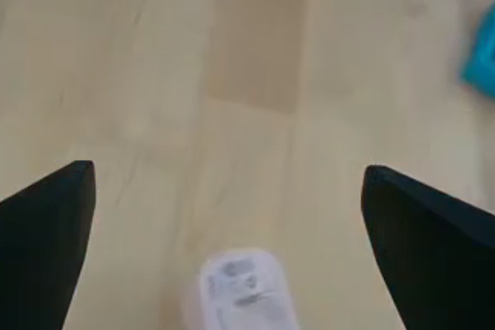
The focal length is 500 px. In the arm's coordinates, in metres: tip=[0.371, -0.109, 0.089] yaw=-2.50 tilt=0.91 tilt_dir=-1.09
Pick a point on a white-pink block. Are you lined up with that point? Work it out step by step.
White-pink block: pixel (238, 307)
Where the gripper would land if it went straight down: (157, 275)
Error right in the picture ≈ 0.017 m
Error up in the picture ≈ -0.017 m
Picture right, in the arm's axes = (cos(yaw), sin(yaw)) = (cos(-2.50), sin(-2.50)) = (-0.801, -0.598)
Picture up, in the arm's axes = (-sin(yaw), cos(yaw)) = (0.598, -0.801)
Move = error right · picture right + error up · picture up = 0.017 · (-0.801, -0.598) + (-0.017) · (0.598, -0.801) = (-0.024, 0.003) m
Target = tip + move = (0.371, -0.109) + (-0.024, 0.003) = (0.347, -0.106) m
Length of the move = √((-0.024)² + 0.003²) = 0.024 m
Lined up (within 0.02 m)? 0.024 ≥ 0.02, so no
